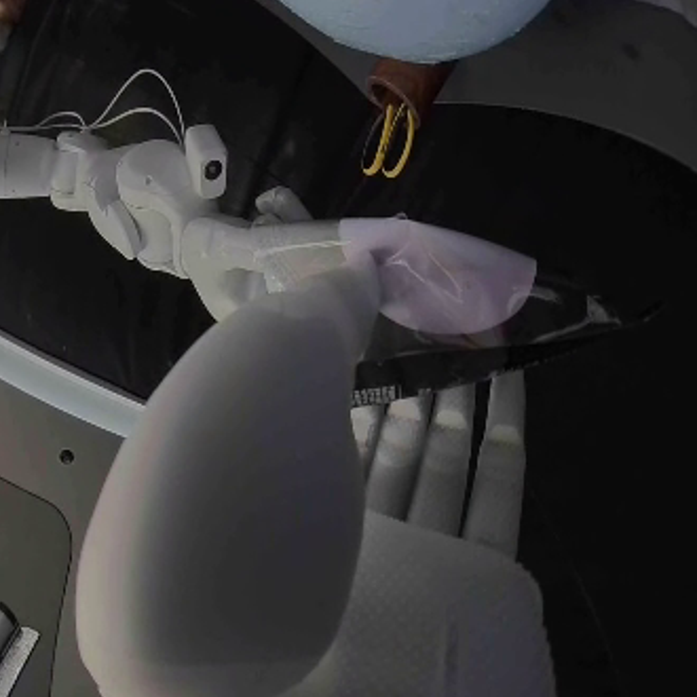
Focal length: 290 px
Distance of the point at x=336, y=58 from the lens? Round it.
54 cm
Distance from camera: which is greater, the point at x=526, y=235 or the point at x=309, y=184?
the point at x=309, y=184
What's the camera depth reading for the point at x=262, y=184? Round it.
101 cm
Depth estimate for the point at x=102, y=368, please. Round it.
116 cm
depth of the point at x=271, y=174
Round it.
101 cm
